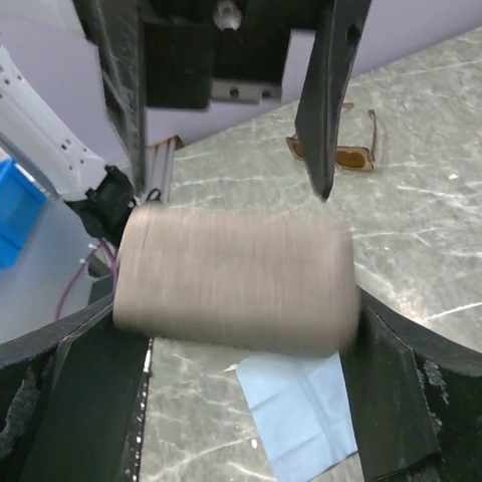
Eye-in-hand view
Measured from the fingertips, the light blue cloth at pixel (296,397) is 29.8 cm away.
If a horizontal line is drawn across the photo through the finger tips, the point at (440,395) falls below it.
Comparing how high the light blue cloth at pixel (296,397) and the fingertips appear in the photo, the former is lower.
